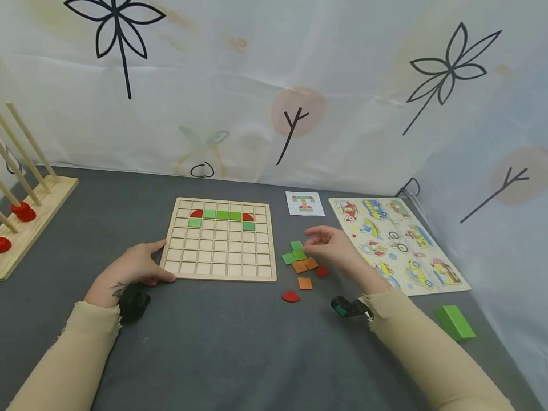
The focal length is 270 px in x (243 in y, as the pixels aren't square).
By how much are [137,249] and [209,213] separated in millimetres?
201

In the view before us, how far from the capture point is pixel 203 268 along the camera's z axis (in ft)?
1.65

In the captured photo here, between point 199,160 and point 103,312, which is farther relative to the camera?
point 199,160

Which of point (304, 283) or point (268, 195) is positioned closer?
point (304, 283)

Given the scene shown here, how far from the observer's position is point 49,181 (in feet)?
1.81

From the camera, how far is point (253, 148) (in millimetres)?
626

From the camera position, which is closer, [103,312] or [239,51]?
[103,312]

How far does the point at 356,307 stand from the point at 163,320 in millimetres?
313

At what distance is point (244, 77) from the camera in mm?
503

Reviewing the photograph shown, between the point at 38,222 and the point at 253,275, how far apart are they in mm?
444

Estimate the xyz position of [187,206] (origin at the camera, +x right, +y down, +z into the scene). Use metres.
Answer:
(-0.201, 0.004, 0.604)

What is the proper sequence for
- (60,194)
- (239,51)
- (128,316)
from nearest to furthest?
(128,316) < (239,51) < (60,194)

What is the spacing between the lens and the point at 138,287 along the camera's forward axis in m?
0.44

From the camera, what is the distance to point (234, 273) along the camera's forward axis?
0.51m

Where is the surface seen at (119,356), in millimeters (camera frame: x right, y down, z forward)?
(-225, 244, 370)

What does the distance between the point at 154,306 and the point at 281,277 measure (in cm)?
23.5

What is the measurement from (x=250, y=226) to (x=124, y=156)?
360mm

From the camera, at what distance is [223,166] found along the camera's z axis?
683 mm

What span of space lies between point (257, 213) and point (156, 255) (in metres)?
0.25

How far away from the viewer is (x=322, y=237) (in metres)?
0.53

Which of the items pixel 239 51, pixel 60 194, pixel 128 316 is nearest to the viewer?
pixel 128 316

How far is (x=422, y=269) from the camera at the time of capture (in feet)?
2.02

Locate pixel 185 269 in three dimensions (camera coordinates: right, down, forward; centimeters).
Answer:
(-16.9, 13.5, 49.5)
